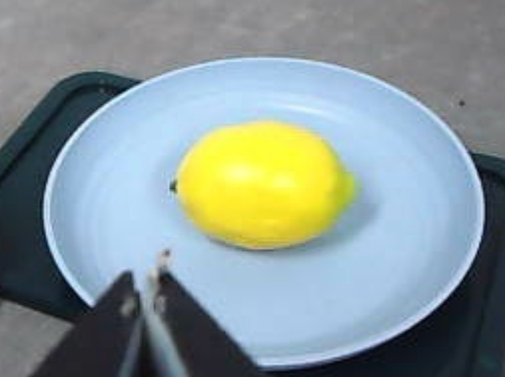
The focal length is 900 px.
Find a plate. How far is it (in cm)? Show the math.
Position in the image: (318, 302)
Edges: (75, 132), (463, 275)
Apparent size = sqrt((463 - 75)**2 + (275 - 132)**2) = 414 px
Physical size ~ 19.8 cm
Depth = focal length * physical size / apparent size = 900 * 19.8 / 414 = 43.0 cm
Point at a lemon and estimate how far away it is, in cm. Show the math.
Position in the image: (260, 184)
Edges: (202, 229), (322, 139)
Apparent size = sqrt((322 - 202)**2 + (229 - 139)**2) = 150 px
Physical size ~ 6.6 cm
Depth = focal length * physical size / apparent size = 900 * 6.6 / 150 = 39.6 cm
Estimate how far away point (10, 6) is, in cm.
63.1
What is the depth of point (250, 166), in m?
0.389
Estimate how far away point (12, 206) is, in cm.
46.6
